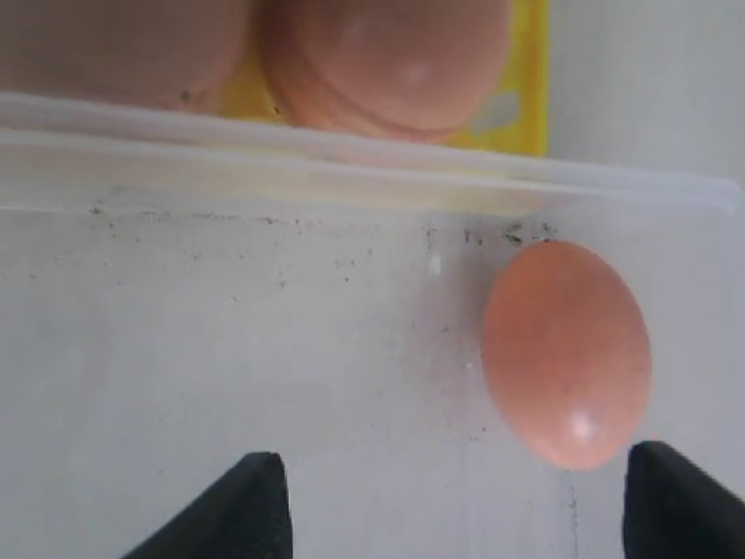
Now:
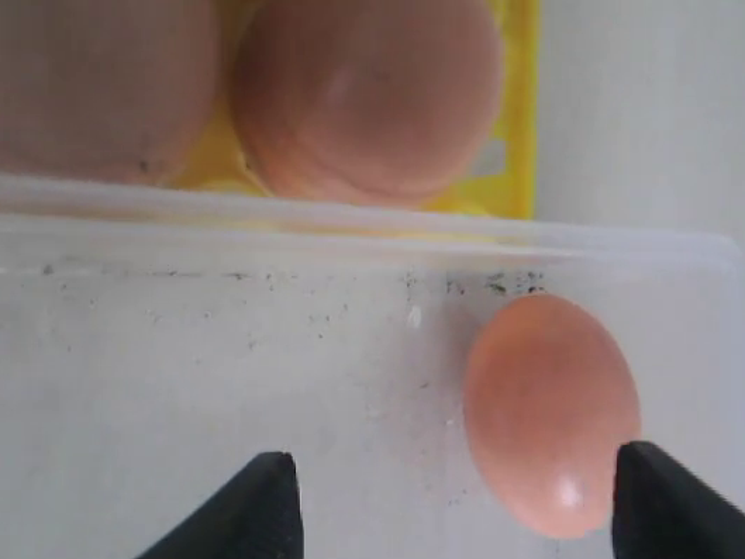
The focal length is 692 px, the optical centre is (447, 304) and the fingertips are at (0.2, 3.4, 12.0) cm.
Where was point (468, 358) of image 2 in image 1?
[485, 300]
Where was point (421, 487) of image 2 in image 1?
[443, 425]
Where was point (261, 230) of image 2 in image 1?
[284, 160]
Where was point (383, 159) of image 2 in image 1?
[401, 96]
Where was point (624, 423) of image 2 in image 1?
[635, 361]
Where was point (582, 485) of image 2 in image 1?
[594, 417]
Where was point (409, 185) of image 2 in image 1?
[426, 121]
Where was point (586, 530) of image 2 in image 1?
[599, 461]
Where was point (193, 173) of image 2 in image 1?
[227, 111]
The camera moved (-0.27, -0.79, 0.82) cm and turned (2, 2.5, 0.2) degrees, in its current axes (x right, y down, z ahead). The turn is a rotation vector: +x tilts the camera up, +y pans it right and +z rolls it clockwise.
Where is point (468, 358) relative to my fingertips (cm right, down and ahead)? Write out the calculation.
Same point in image 1: (485, 300)
Lens distortion: small
With the camera's turn undone = (485, 300) rotated by (-2, -2.5, -0.2) degrees = (455, 324)
Parallax in y = 324 - 358 = -34 px
Pixels from centre = 324 - 304 = 20 px
Depth = (focal length · move down - pixels from centre · move ahead) / parallax = (692 · (-0.79) - 20 · 0.82) / (-34) = (-546.68 - 16.4) / (-34) = -563.08 / (-34) = 16.6 cm
Right of the camera = (x - centre x) · depth / focal length = (468 - 447) · 16.6 / 692 = 0.5 cm
Down from the camera = (y - centre y) · depth / focal length = (358 - 304) · 16.6 / 692 = 1.3 cm
Offset = (right, down, depth) - fingertips = (0.5, 1.3, 16.6) - (0.2, 3.4, 12.0) = (0.3, -2.1, 4.6) cm
If I closed now, would that point be between the fingertips? no
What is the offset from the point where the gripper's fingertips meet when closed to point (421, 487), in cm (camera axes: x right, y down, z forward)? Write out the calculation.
Same point in image 1: (443, 425)
Lens distortion: small
With the camera's turn undone = (443, 425) rotated by (-2, -2.5, -0.2) degrees = (413, 450)
Parallax in y = 450 - 487 = -37 px
Pixels from centre = 450 - 304 = 146 px
Depth = (focal length · move down - pixels from centre · move ahead) / parallax = (692 · (-0.79) - 146 · 0.82) / (-37) = (-546.68 - 119.72) / (-37) = -666.4 / (-37) = 18.0 cm
Right of the camera = (x - centre x) · depth / focal length = (421 - 447) · 18.0 / 692 = -0.7 cm
Down from the camera = (y - centre y) · depth / focal length = (487 - 304) · 18.0 / 692 = 4.8 cm
Offset = (right, down, depth) - fingertips = (-0.7, 4.8, 18.0) - (0.2, 3.4, 12.0) = (-0.9, 1.4, 6.0) cm
If I closed now, would that point be between the fingertips? no
